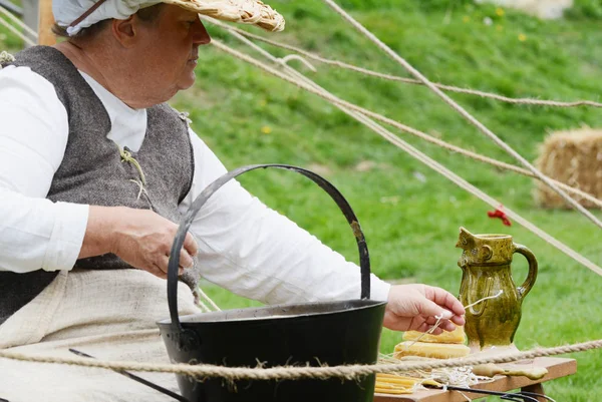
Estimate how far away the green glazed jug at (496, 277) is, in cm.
385.4
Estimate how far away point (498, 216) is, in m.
4.624
